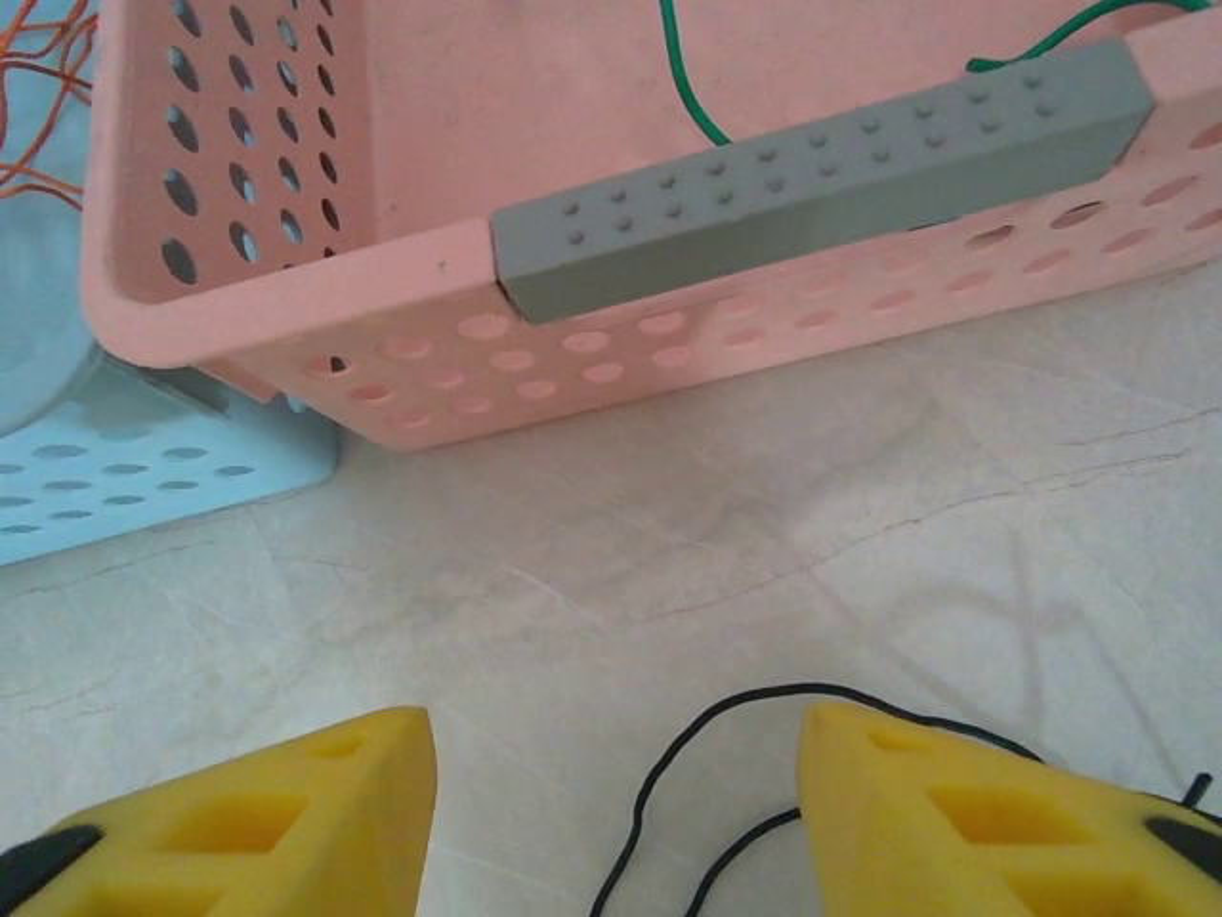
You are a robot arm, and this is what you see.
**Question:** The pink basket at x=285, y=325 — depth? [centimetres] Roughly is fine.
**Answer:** ~10 centimetres

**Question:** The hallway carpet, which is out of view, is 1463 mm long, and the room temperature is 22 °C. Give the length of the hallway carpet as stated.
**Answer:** The hallway carpet is 1463 mm long.

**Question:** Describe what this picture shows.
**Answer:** A gripper with two yellow fingers is above a pale marbled surface with a black cord, near a pink basket holding a green cord and a light blue basket with orange cords.

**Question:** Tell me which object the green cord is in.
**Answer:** The green cord is in the pink basket.

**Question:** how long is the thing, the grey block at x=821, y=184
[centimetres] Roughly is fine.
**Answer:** ~8 centimetres

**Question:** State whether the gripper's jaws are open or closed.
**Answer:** Open

